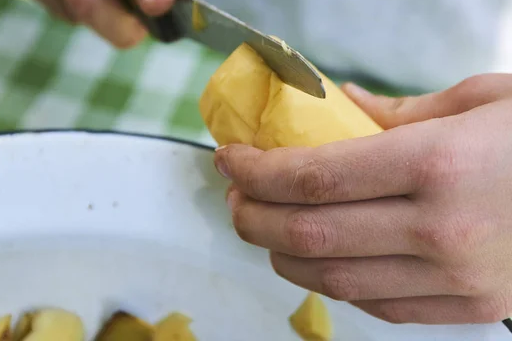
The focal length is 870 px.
The camera is separated from the metal knife blade @ (237, 34) by 302 millimeters.
